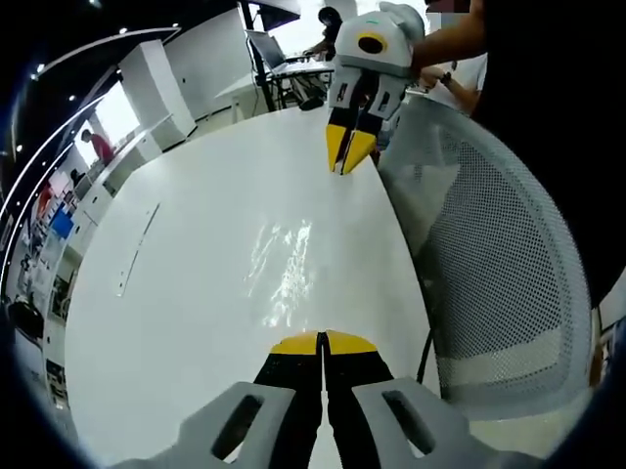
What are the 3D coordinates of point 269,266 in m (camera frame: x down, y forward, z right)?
(0.046, 0.287, -0.069)

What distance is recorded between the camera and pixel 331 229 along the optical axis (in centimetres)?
30.9

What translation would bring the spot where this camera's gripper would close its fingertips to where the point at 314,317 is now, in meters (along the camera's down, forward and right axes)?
(0.048, 0.109, -0.002)

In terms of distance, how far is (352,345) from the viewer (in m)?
0.088

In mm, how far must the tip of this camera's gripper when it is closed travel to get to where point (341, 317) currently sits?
117

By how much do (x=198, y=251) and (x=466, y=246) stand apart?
0.416 meters

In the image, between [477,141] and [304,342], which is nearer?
[304,342]

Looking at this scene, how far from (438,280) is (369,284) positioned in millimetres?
97

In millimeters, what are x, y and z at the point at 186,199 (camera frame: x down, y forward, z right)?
(-87, 442, -333)

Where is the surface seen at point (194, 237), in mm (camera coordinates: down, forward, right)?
(7, 352, -241)

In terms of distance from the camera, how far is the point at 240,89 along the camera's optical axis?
1.593 meters

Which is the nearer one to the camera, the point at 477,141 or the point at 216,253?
the point at 477,141

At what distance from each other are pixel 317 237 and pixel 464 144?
251 mm

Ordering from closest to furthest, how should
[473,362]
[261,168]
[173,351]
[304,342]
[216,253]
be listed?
[304,342], [473,362], [173,351], [216,253], [261,168]

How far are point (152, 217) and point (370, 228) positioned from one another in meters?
0.556

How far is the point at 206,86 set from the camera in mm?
3003

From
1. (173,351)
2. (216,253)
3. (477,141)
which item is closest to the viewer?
(477,141)

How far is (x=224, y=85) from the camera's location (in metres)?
3.093

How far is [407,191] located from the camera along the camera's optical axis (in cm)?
31.2

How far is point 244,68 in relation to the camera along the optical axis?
9.508 ft

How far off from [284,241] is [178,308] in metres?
0.210

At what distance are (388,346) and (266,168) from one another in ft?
1.369

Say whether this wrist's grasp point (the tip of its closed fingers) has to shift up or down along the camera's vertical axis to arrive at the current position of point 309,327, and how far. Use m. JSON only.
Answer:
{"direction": "down", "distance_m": 0.060}

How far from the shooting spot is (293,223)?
1.077 ft

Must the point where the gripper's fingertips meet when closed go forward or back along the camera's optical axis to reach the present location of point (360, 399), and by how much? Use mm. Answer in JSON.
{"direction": "back", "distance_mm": 75}

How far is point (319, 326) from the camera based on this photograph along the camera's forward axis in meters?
0.225

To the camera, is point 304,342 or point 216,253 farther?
point 216,253
